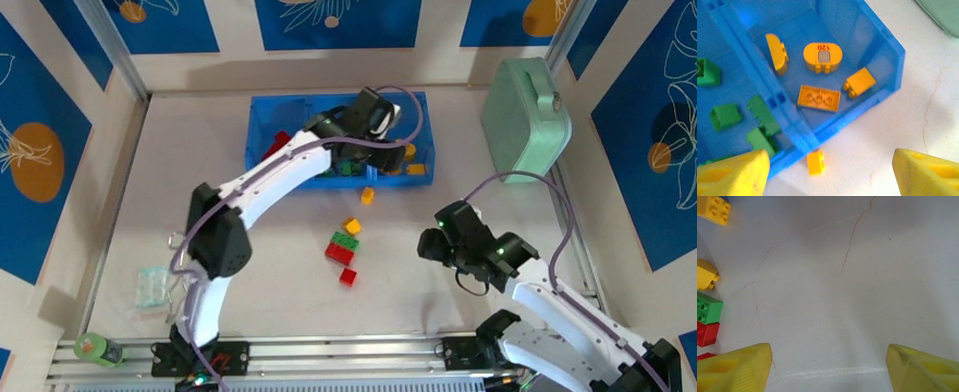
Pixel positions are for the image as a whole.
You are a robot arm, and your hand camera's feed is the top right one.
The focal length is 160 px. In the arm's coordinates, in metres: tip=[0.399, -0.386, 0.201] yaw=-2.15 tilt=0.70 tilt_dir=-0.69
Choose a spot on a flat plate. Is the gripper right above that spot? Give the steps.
Flat plate: at (819, 98)
Where the gripper would land: (821, 145)
Offset right in the picture ≈ -0.004 m
Offset up in the picture ≈ 0.074 m
Picture right, in the arm's axes = (cos(yaw), sin(yaw)) = (cos(-2.15), sin(-2.15)) = (-0.547, -0.837)
Picture up, in the arm's axes = (-sin(yaw), cos(yaw)) = (0.837, -0.547)
Move = offset right * picture right + offset up * picture up = -0.004 * (-0.547, -0.837) + 0.074 * (0.837, -0.547) = (0.064, -0.037) m
Target = tip + move = (0.399, -0.386) + (0.064, -0.037) = (0.463, -0.423) m
Distance to move = sqrt(0.064^2 + (-0.037)^2) = 0.074 m
Lined up (within 0.02 m)? 0.074 >= 0.02, so no
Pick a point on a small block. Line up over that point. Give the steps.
Small block: at (860, 81)
Where the gripper would land: (821, 145)
Offset right in the picture ≈ 0.059 m
Offset up in the picture ≈ 0.097 m
Picture right, in the arm's axes = (cos(yaw), sin(yaw)) = (cos(-2.15), sin(-2.15)) = (-0.547, -0.837)
Picture up, in the arm's axes = (-sin(yaw), cos(yaw)) = (0.837, -0.547)
Move = offset right * picture right + offset up * picture up = 0.059 * (-0.547, -0.837) + 0.097 * (0.837, -0.547) = (0.049, -0.102) m
Target = tip + move = (0.399, -0.386) + (0.049, -0.102) = (0.448, -0.488) m
Distance to move = sqrt(0.049^2 + (-0.102)^2) = 0.113 m
Already lined up (within 0.02 m)? 0.113 >= 0.02, so no
